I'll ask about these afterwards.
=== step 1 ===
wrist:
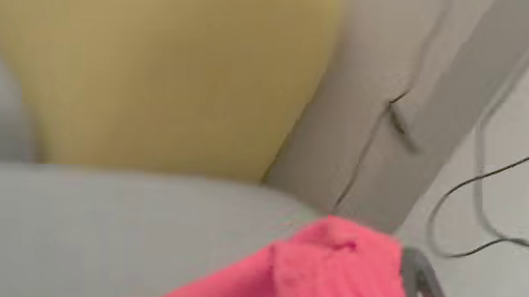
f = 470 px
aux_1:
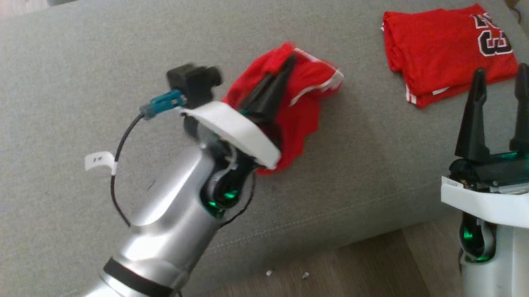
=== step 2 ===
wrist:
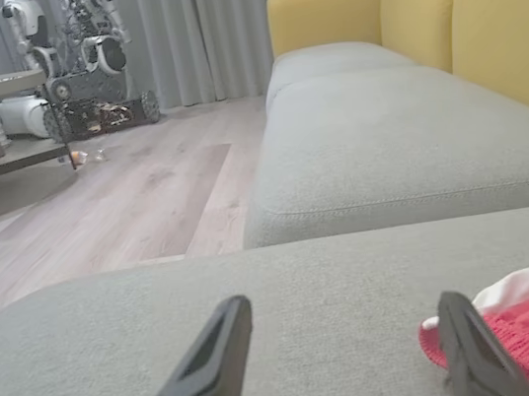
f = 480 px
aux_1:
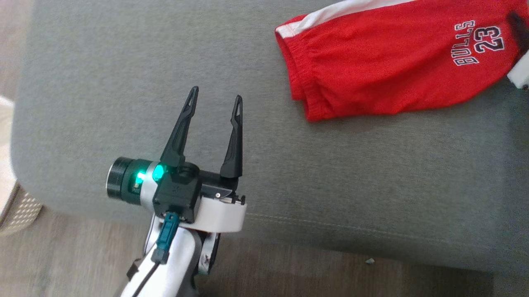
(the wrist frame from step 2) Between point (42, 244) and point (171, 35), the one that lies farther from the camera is point (171, 35).
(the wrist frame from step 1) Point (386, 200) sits 83cm from the camera.
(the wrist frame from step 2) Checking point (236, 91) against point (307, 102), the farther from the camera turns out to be point (236, 91).
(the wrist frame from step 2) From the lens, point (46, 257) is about 152cm away.
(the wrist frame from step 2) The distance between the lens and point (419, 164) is 67cm.
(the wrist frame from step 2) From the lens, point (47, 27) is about 351cm away.
